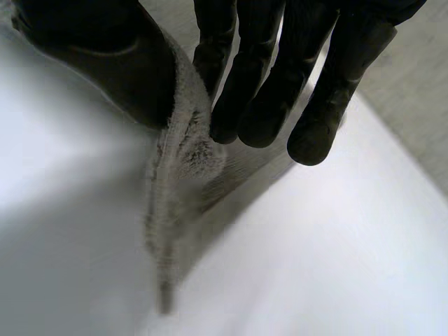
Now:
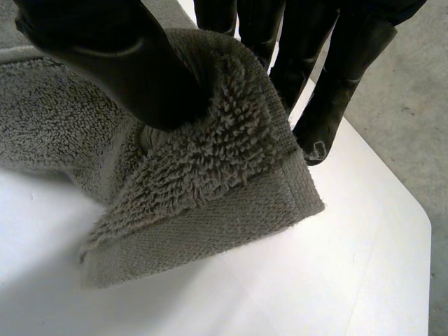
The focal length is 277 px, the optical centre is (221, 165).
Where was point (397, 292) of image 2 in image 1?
out of view
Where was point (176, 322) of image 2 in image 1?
out of view
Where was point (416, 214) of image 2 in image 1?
out of view
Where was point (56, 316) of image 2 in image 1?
out of view
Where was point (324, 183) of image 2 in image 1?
[388, 237]
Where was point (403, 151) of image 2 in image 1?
out of view
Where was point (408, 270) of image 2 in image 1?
out of view
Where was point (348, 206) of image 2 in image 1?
[421, 269]
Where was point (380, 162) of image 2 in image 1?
[440, 196]
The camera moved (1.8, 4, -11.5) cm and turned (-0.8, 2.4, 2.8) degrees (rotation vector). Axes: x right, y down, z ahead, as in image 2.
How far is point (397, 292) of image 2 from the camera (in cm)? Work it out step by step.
In image 1: out of view, so can't triangulate
Estimated depth ≈ 39.8 cm
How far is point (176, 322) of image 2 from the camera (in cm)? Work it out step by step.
In image 1: out of view, so can't triangulate
Estimated depth ≈ 20.8 cm
